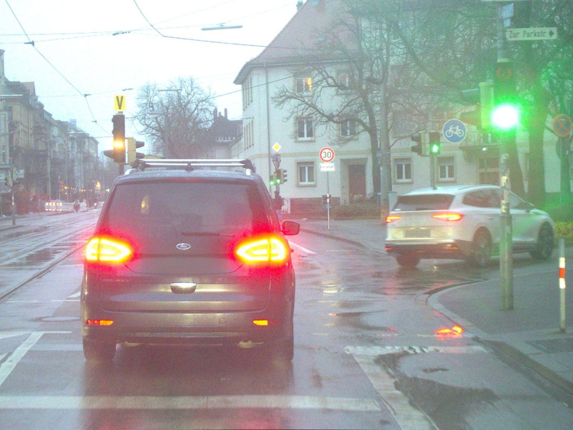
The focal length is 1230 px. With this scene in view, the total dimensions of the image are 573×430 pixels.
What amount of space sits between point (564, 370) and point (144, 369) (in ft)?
11.5

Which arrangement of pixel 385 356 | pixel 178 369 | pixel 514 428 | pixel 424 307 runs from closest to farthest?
pixel 514 428, pixel 178 369, pixel 385 356, pixel 424 307

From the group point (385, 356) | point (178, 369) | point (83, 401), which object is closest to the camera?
point (83, 401)

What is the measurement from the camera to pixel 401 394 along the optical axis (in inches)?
375

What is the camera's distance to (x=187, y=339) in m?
9.61

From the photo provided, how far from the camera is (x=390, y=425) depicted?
840 cm

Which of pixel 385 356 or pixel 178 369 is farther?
pixel 385 356

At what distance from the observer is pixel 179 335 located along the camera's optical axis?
9707 millimetres

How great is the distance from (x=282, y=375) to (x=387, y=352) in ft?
7.72

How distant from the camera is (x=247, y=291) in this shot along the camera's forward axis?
961 cm

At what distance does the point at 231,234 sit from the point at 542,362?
3091mm

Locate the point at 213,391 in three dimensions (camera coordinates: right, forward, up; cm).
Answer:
(-58, 964, -138)

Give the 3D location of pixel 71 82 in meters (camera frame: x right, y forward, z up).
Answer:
(-4.90, 27.86, 2.99)

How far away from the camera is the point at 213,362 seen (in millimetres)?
9627

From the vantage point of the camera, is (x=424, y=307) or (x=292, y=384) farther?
(x=424, y=307)

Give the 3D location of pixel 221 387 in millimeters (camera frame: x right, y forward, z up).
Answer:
(-512, 9642, -1346)

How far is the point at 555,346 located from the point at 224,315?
3.65 metres

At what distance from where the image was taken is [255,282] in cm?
966

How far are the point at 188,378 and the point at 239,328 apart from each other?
58 cm

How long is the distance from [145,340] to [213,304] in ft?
1.98

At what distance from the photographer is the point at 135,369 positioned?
32.6 feet

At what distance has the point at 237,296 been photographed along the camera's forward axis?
31.6 feet
